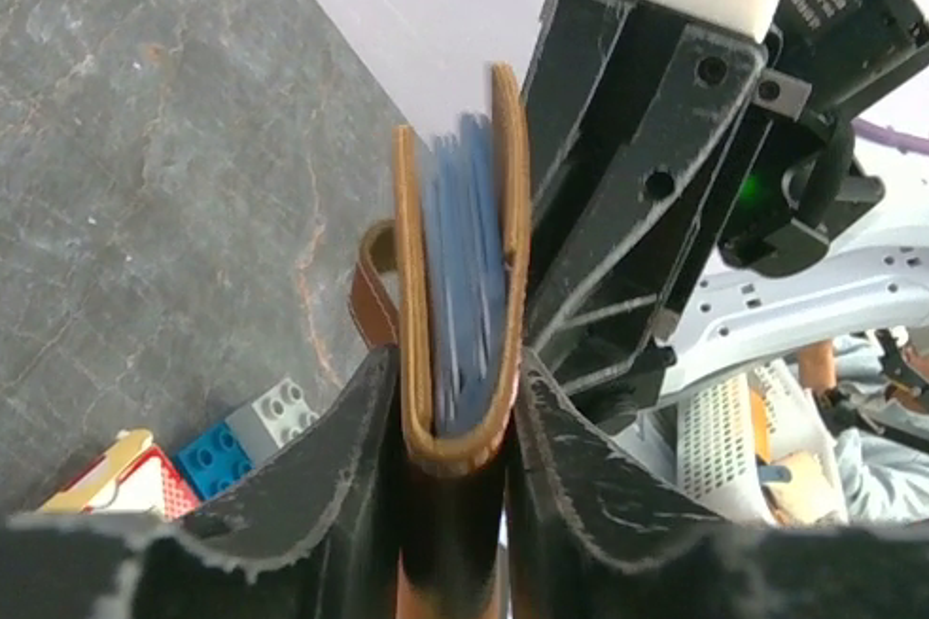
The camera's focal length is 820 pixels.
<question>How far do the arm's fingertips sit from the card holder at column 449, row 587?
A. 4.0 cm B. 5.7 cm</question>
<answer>A</answer>
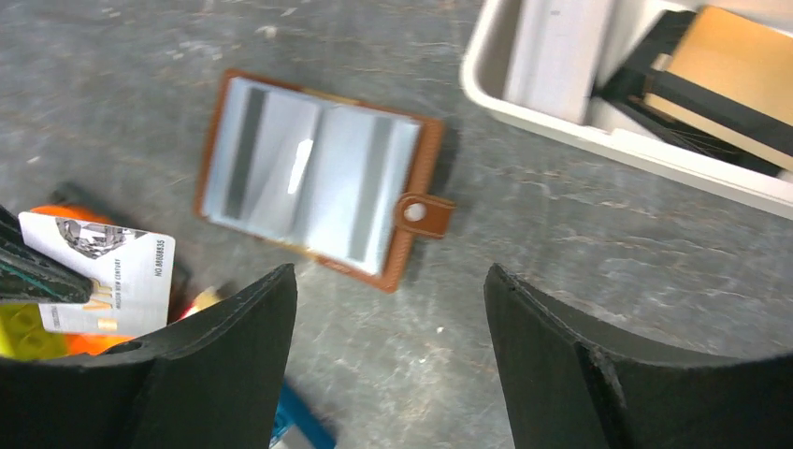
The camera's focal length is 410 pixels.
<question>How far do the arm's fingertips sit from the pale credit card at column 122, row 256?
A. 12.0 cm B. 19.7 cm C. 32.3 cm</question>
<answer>A</answer>
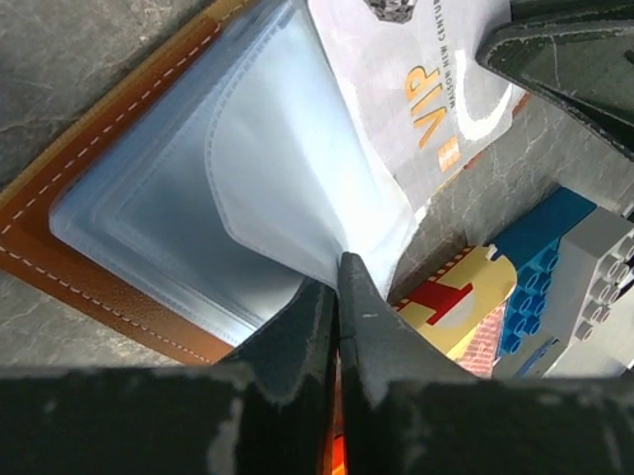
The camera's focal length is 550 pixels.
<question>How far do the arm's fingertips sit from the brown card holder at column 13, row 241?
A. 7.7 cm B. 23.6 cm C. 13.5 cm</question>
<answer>A</answer>
